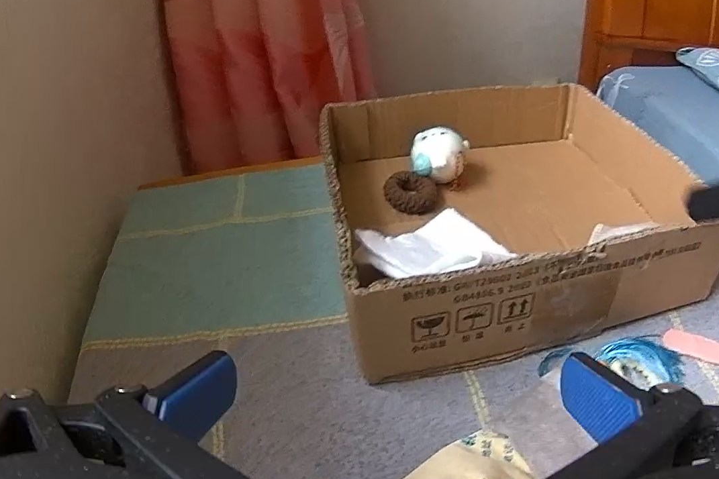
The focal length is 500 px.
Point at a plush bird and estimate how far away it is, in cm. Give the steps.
Position in the image: (439, 153)
Edge pixels: (411, 146), (464, 161)
Apparent size = √((464 - 411)² + (161 - 146)²) = 55 px
Real size ≈ 4.4 cm
Distance from the camera = focal length · real size / apparent size = 500 · 4.4 / 55 = 40.0 cm
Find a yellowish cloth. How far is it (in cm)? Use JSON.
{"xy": [471, 464], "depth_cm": 21.5}
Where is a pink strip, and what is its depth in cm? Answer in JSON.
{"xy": [705, 350], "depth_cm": 28.4}
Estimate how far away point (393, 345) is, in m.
0.26
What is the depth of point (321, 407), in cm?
26.8
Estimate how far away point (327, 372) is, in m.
0.29
